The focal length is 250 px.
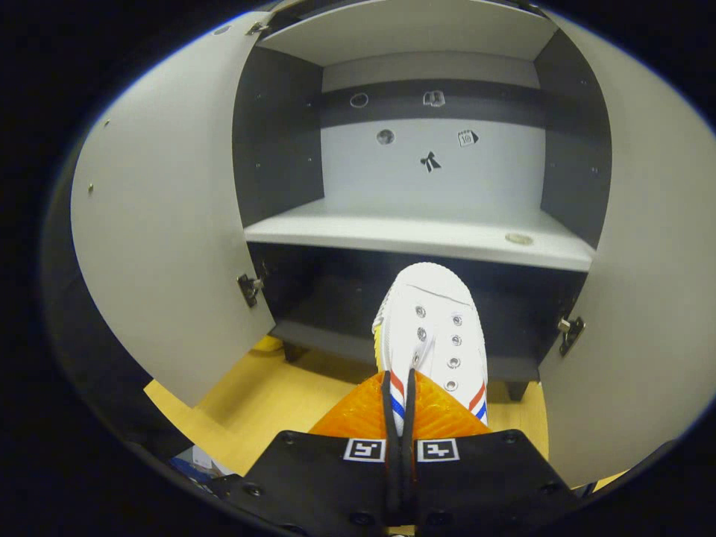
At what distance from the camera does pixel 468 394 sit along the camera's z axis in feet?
0.38

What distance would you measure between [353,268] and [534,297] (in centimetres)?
40.2

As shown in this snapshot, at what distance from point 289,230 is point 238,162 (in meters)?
0.15

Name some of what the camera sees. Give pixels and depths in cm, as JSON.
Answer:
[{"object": "open shoe cabinet", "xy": [427, 224], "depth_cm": 29.1}]

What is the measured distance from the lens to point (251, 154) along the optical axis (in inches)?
12.35

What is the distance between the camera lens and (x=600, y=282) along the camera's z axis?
139 mm

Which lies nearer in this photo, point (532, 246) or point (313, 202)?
point (532, 246)

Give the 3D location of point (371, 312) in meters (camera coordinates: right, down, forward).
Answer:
(0.024, 0.089, 0.422)

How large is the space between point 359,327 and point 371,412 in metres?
0.30

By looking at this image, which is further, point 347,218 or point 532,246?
point 347,218

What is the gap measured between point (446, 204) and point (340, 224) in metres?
0.26

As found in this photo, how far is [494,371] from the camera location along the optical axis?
0.26 m

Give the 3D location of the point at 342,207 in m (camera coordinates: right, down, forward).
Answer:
(-0.031, -0.126, 0.425)

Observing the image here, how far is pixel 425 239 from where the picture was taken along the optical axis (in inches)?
9.50

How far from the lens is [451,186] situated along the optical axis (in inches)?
16.86

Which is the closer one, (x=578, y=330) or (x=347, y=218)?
(x=578, y=330)

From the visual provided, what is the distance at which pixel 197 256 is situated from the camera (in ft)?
0.88

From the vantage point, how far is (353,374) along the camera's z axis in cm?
42.1
